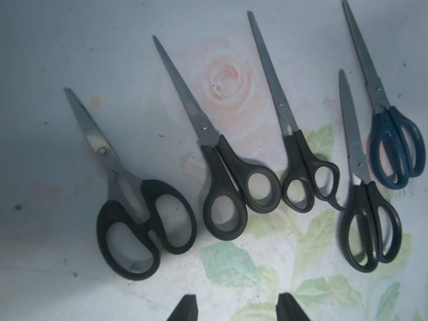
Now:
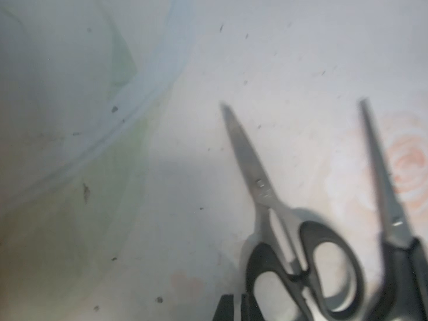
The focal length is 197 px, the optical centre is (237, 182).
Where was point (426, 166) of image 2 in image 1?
[239, 78]
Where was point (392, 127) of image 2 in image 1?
[210, 49]
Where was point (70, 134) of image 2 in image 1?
out of view
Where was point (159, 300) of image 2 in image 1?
[18, 207]
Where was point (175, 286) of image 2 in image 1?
[30, 192]
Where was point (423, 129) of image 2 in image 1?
[234, 51]
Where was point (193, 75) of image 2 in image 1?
[9, 2]
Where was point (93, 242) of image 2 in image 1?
out of view
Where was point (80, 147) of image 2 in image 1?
out of view
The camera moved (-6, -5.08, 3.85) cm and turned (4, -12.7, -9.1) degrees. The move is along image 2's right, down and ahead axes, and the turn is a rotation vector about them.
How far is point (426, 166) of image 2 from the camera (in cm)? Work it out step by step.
In image 1: (239, 78)
Lens distortion: small, but non-square pixels can throw off triangulation
Depth ≈ 11.0 cm
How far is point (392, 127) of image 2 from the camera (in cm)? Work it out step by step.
In image 1: (210, 49)
Lens distortion: small, but non-square pixels can throw off triangulation
Depth ≈ 10.9 cm
